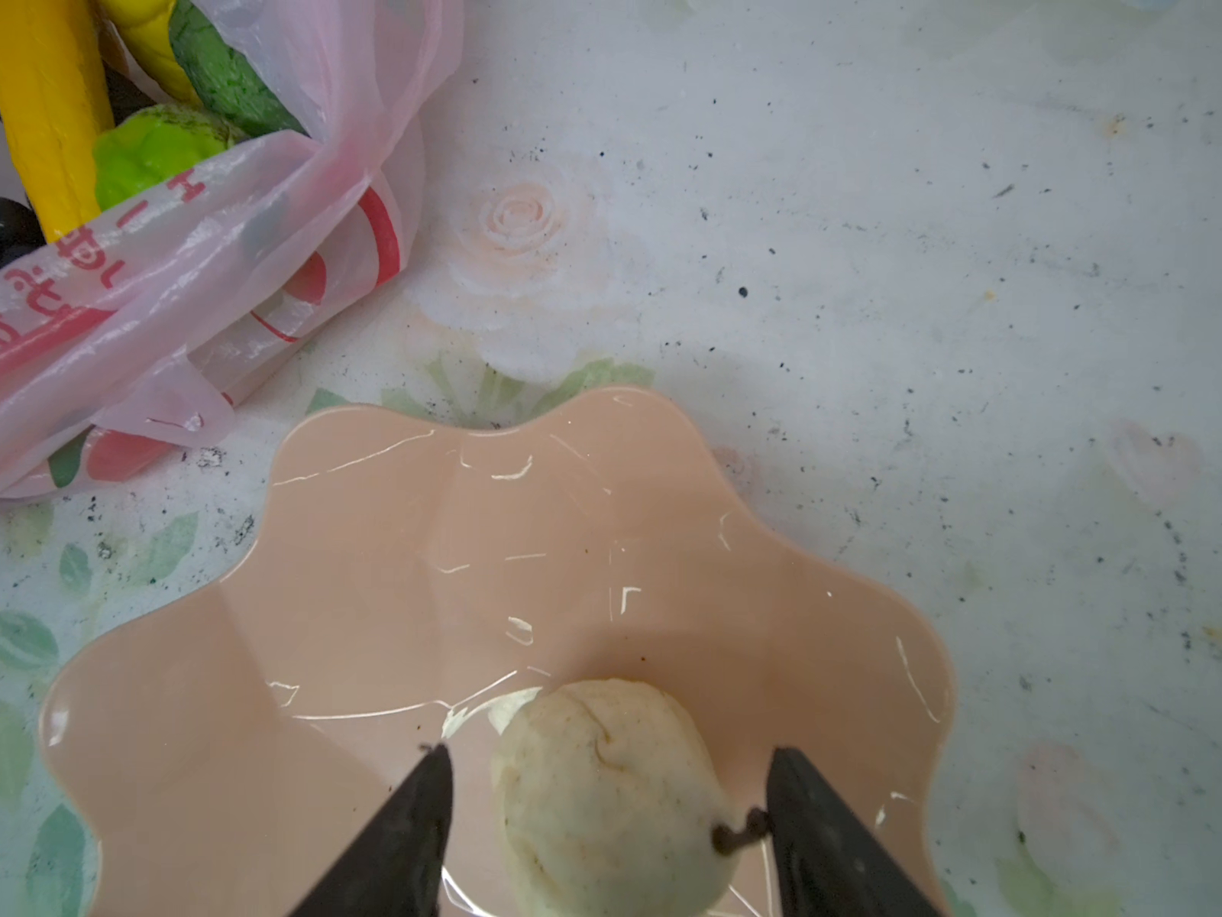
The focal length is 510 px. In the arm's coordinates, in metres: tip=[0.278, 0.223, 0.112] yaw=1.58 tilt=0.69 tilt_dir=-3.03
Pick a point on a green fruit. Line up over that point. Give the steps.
Green fruit: pixel (164, 138)
Spot straight below the gripper: (617, 734)
Gap right in the image ≈ -0.154 m
Gap up in the image ≈ 0.178 m
Image right, in the arm's axes = (cos(yaw), sin(yaw)) = (cos(1.58), sin(1.58)) = (-0.009, 1.000)
Image up, in the arm's axes = (-sin(yaw), cos(yaw)) = (-1.000, -0.009)
Move = gap right · image right + gap up · image up = -0.154 · (-0.009, 1.000) + 0.178 · (-1.000, -0.009) = (-0.177, -0.156) m
New position = tip + move = (0.278, 0.223) + (-0.177, -0.156) = (0.101, 0.067) m
Length of the move = √((-0.177)² + (-0.156)²) = 0.236 m
Lined up to begin with (within 0.02 m)? 0.236 ≥ 0.02, so no
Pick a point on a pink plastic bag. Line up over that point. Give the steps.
Pink plastic bag: pixel (139, 322)
Spot straight below the gripper: (617, 734)
Gap right in the image ≈ -0.153 m
Gap up in the image ≈ 0.114 m
Image right, in the arm's axes = (cos(yaw), sin(yaw)) = (cos(1.58), sin(1.58)) = (-0.009, 1.000)
Image up, in the arm's axes = (-sin(yaw), cos(yaw)) = (-1.000, -0.009)
Move = gap right · image right + gap up · image up = -0.153 · (-0.009, 1.000) + 0.114 · (-1.000, -0.009) = (-0.113, -0.154) m
New position = tip + move = (0.278, 0.223) + (-0.113, -0.154) = (0.165, 0.069) m
Length of the move = √((-0.113)² + (-0.154)²) = 0.191 m
Lined up to begin with (within 0.02 m)? 0.191 ≥ 0.02, so no
